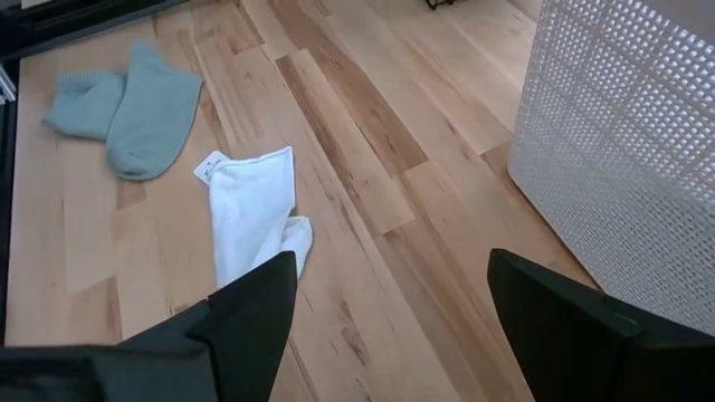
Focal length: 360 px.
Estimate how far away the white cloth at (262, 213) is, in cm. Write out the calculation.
Physical size ≈ 7.9 cm
Endpoints: (211, 224), (294, 207)
Size in pixels = √((294 − 211)² + (224 − 207)²) = 85 px
Depth = focal length × physical size / size in pixels = 360 × 7.9 / 85 = 33.5 cm
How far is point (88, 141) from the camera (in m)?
0.417
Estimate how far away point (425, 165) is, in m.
0.359
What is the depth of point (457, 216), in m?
0.328
